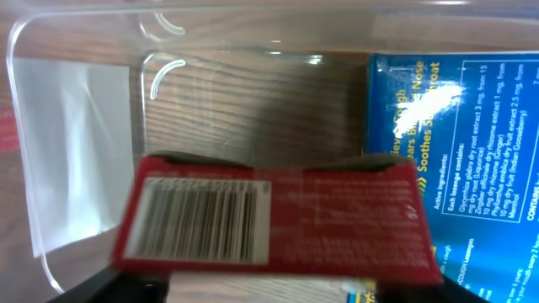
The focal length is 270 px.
Distance from the fingertips to the container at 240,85: 0.092 meters.
The red caplet box at 295,221 lies at roughly 0.062 meters from the camera.
In the gripper's frame, the red caplet box at 295,221's up/down displacement from the approach line is 0.030 meters up.
The lateral offset of the red caplet box at 295,221 from the gripper fingertips is 0.007 meters right.
